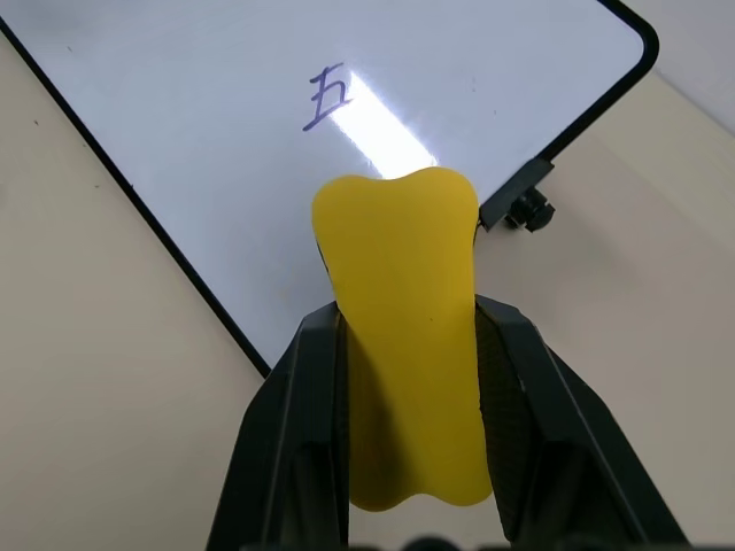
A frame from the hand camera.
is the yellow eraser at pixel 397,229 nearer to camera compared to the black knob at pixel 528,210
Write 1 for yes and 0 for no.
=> 1
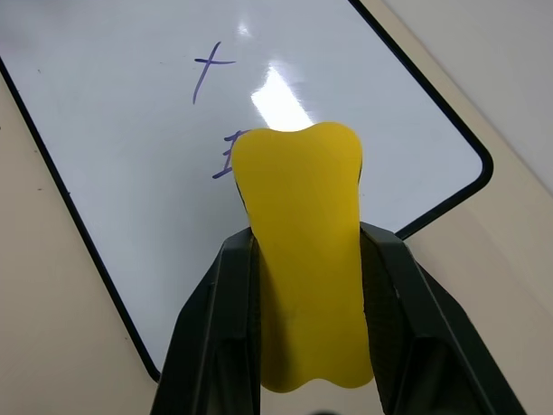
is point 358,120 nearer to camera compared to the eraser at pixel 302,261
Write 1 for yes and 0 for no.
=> 0
